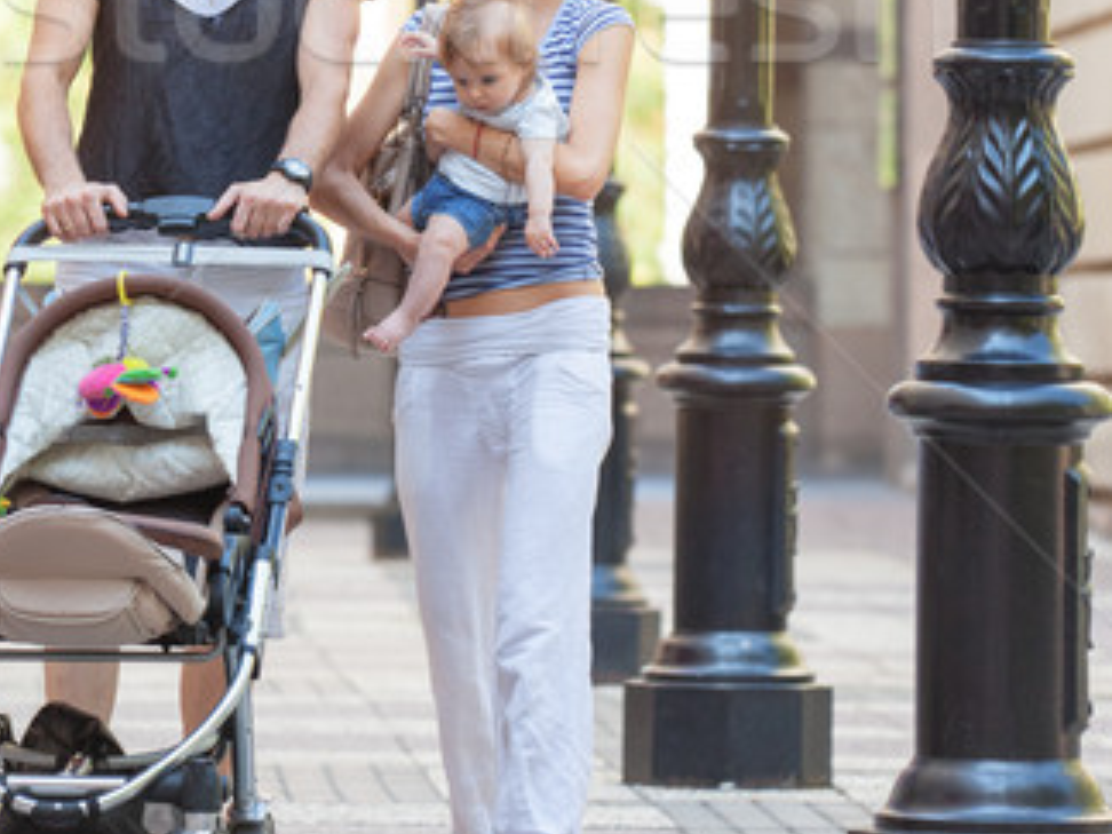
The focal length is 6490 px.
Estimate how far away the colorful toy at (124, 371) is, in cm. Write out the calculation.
Edges: (125, 276), (80, 403)
Real span ≈ 20.3 cm
Span in pixels = √((125 - 80)² + (403 - 276)²) = 135 px
Depth = focal length × real span / span in pixels = 6490 × 20.3 / 135 = 975.9 cm
